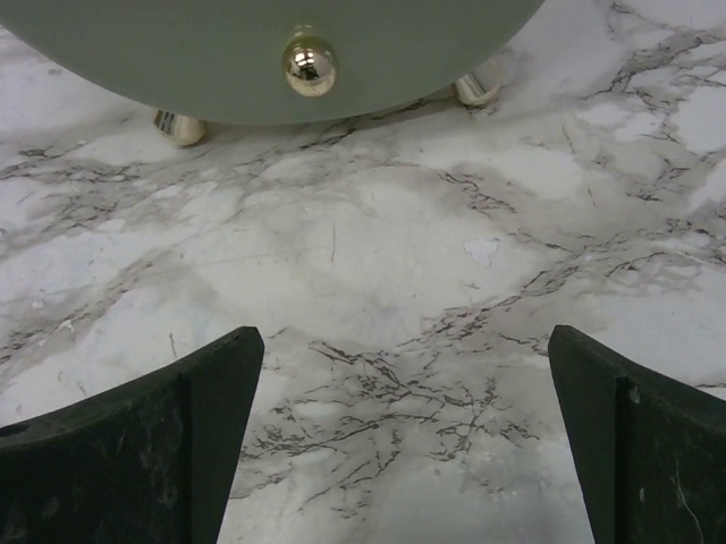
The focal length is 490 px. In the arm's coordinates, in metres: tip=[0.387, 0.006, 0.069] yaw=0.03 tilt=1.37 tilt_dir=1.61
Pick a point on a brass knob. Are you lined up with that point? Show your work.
Brass knob: at (309, 56)
Spot straight below the gripper: (413, 387)
Gap right in the image: about -0.037 m
Gap up in the image: about 0.114 m
Image right, in the arm's axes = (cos(yaw), sin(yaw)) = (cos(0.03), sin(0.03)) = (1.000, 0.030)
Image up, in the arm's axes = (-sin(yaw), cos(yaw)) = (-0.030, 1.000)
Move = gap right * image right + gap up * image up = -0.037 * (1.000, 0.030) + 0.114 * (-0.030, 1.000) = (-0.040, 0.113) m
Goal = tip + move = (0.387, 0.006) + (-0.040, 0.113) = (0.347, 0.119) m
Length of the move = sqrt((-0.040)^2 + 0.113^2) = 0.120 m
Lined up (within 0.02 m)? 0.120 >= 0.02, so no
